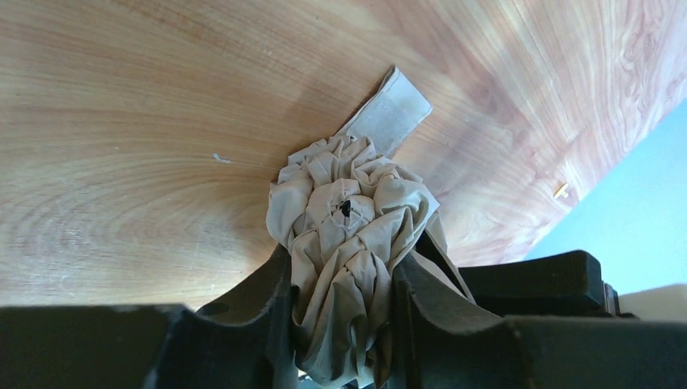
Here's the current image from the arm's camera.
Is the gathered fabric seen at (348, 235) farther from the camera than the spot at pixel (230, 35), or is it the other way around? -> gathered fabric seen at (348, 235)
how far is it the closure strap seen at (389, 109) to the gathered fabric seen at (348, 235)
In cm, please. Number only. -> 5.6
Looking at this photo, what's the depth of the closure strap seen at (389, 109)? In cm, please. Number only. -> 13.6
